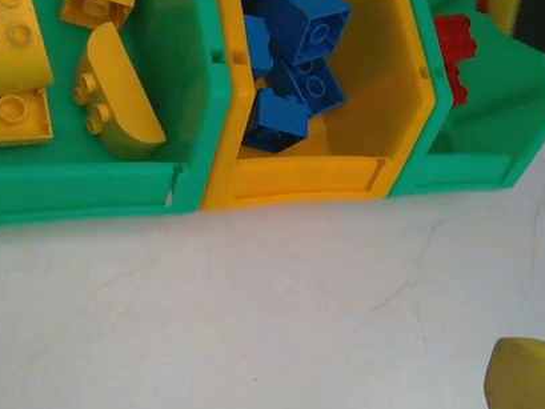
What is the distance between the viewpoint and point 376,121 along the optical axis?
30.2 centimetres

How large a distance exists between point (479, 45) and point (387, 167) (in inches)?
5.90

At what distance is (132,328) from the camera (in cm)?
24.9

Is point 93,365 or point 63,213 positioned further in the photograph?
point 93,365

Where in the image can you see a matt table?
(228, 308)

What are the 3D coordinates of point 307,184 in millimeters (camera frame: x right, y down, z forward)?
(17, -11, 274)

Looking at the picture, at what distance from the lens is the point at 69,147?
24.6cm

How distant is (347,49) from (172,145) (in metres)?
0.137

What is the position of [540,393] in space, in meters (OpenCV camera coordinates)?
(0.040, 0.028, 0.085)

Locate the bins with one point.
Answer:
(56,193)

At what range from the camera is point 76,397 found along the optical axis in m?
0.229

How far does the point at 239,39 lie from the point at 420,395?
0.244 metres

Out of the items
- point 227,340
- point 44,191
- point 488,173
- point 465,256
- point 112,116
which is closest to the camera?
point 44,191

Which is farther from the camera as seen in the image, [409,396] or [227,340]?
[409,396]

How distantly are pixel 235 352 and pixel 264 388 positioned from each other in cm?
2.5

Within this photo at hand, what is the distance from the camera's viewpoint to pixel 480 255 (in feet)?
1.297

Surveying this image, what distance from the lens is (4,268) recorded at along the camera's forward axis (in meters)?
0.223

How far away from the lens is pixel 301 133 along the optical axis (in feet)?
0.932

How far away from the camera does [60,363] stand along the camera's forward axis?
22.8 centimetres
